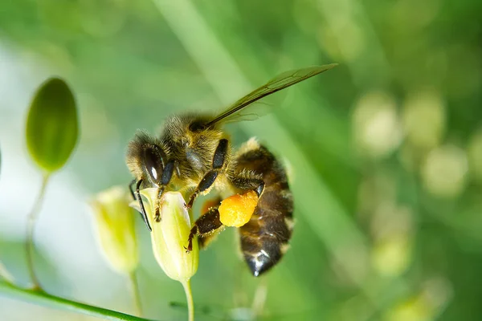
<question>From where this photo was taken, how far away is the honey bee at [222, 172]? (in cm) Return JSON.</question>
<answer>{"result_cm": 4.9}</answer>
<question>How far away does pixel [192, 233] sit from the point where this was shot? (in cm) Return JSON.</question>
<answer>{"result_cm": 4.6}</answer>
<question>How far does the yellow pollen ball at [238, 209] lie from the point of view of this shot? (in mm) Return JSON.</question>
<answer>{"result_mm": 47}</answer>
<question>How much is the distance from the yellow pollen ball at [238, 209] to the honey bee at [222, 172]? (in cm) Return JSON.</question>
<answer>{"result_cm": 0.3}</answer>
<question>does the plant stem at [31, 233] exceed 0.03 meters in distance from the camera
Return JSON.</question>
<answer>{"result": true}</answer>
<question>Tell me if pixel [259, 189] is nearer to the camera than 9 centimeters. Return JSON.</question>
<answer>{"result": true}</answer>
